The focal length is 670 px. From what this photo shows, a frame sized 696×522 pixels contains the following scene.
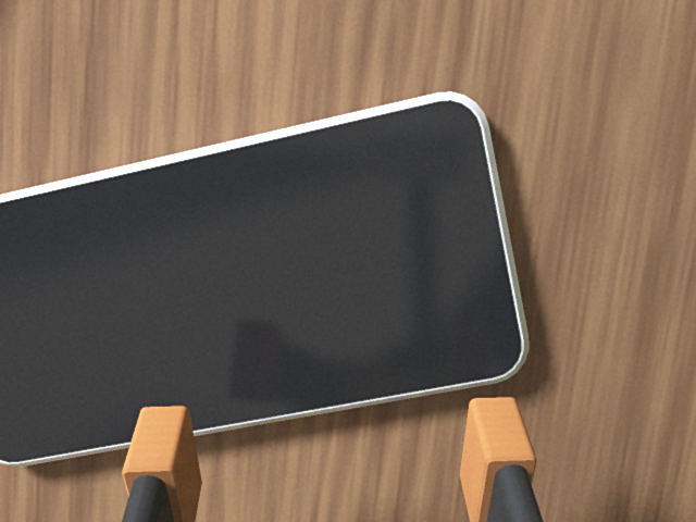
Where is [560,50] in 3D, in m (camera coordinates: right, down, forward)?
(0.050, -0.049, 0.157)

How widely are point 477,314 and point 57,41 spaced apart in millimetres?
125

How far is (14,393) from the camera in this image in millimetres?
175

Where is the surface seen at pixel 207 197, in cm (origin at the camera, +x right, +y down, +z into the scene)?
(-3.4, -1.5, 16.2)

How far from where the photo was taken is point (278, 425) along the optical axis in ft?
0.584

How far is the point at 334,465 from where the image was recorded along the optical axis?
178 mm

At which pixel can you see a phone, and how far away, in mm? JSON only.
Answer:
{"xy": [258, 281], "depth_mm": 164}

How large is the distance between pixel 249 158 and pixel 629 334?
103 millimetres

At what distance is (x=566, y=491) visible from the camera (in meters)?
0.173

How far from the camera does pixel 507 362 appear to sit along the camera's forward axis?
16.1 centimetres

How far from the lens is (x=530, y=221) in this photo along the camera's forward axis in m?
0.164

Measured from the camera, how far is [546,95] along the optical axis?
0.521 feet

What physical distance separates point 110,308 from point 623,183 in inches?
5.13

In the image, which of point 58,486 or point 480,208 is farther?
point 58,486

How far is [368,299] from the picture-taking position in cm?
16.2

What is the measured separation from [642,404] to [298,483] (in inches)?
3.60

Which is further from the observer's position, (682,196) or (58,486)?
(58,486)
